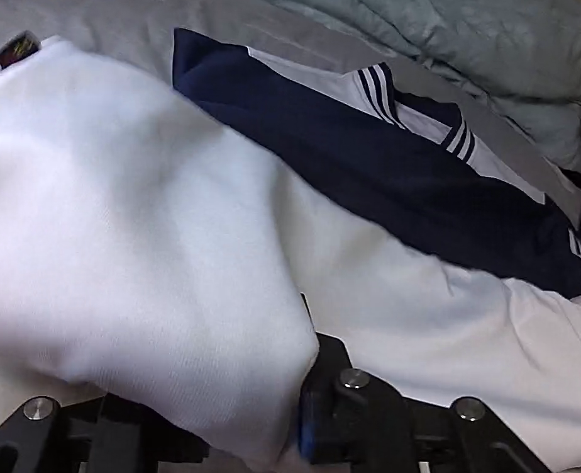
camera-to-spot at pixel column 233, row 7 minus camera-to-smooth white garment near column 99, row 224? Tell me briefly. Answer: About 39.6 centimeters further away.
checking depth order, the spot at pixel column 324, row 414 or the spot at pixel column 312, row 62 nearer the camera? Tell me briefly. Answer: The spot at pixel column 324, row 414, it seems.
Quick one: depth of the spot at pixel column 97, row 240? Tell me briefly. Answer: Around 7.7 centimeters.
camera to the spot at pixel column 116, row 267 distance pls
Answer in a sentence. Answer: It's 7.6 centimeters away.
